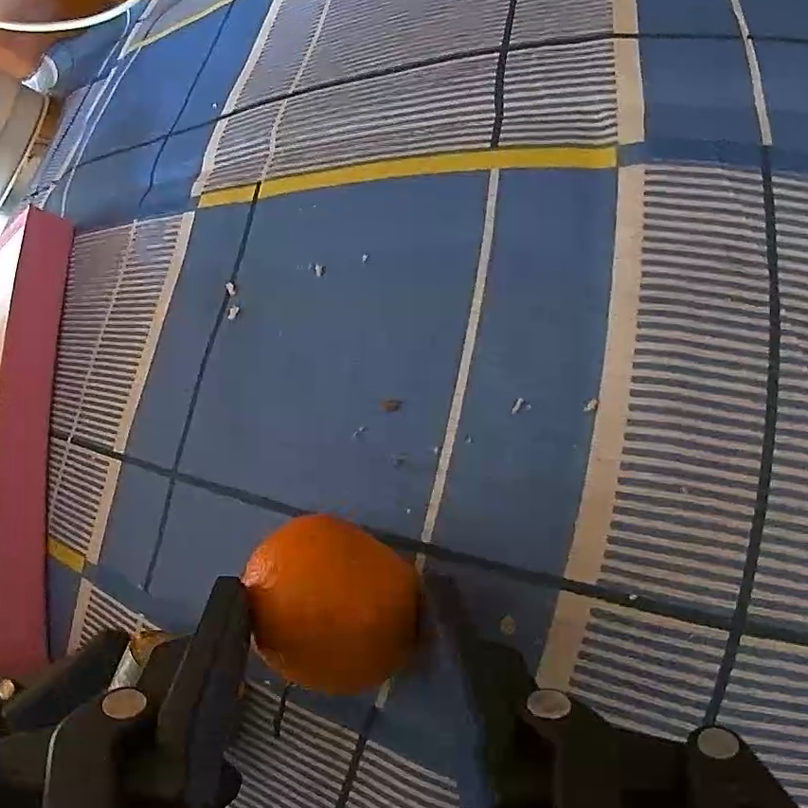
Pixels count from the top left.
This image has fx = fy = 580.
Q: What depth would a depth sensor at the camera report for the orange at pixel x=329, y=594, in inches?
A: 4.5
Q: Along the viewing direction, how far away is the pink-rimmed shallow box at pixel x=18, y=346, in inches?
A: 9.6
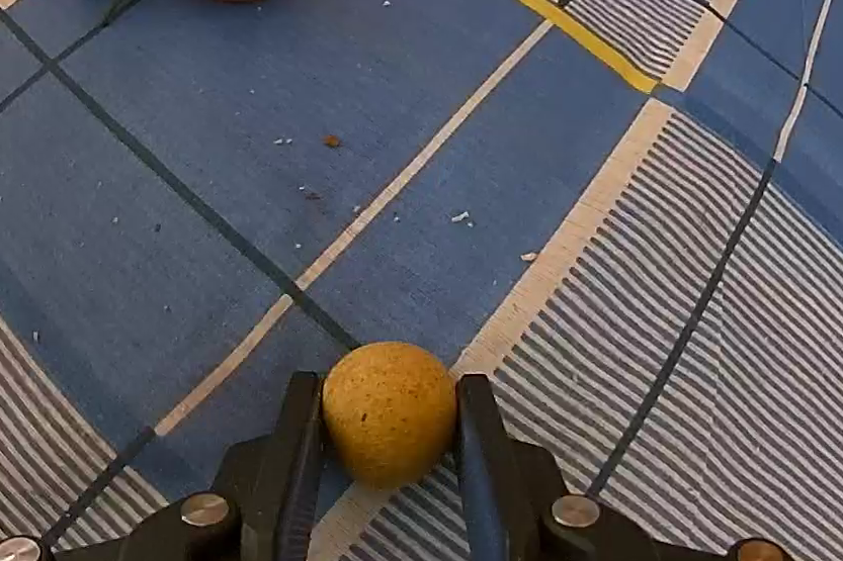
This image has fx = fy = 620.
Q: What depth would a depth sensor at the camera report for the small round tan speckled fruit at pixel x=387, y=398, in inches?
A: 4.2
